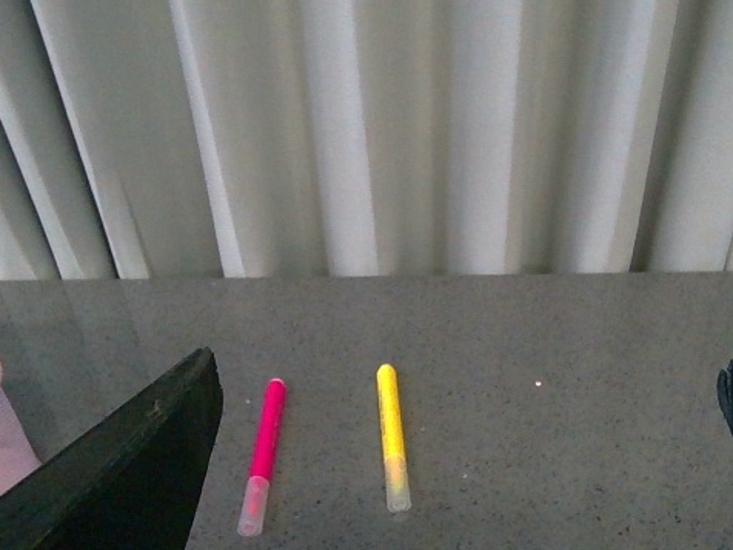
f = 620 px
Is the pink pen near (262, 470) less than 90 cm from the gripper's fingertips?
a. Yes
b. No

a. Yes

